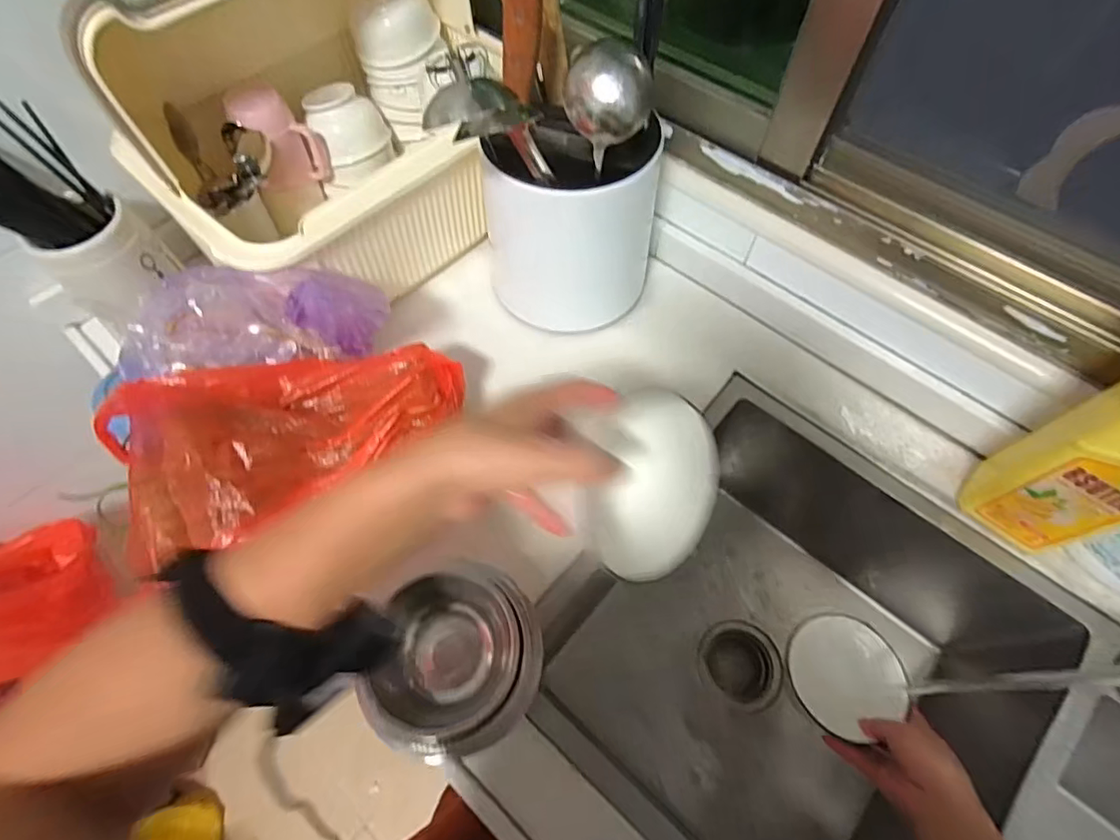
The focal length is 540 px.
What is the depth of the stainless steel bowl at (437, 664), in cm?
45.5
